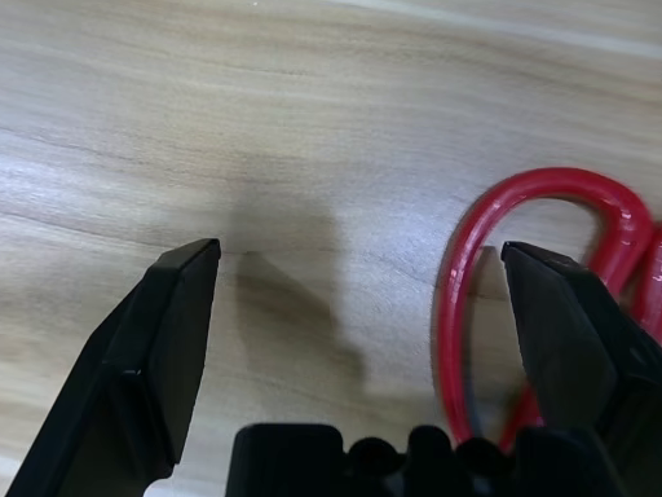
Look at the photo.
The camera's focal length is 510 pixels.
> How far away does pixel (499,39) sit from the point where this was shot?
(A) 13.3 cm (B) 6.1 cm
A
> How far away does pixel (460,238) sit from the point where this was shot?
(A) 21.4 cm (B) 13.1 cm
B
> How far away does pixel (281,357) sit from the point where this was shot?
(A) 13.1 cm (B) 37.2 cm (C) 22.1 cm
A
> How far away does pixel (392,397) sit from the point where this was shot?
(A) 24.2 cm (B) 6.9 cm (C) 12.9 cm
C
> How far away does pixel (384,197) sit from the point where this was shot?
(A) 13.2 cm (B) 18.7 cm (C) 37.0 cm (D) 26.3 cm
A
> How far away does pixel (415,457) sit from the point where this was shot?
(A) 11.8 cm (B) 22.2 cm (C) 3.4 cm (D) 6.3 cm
D
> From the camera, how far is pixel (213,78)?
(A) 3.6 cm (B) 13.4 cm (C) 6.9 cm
B
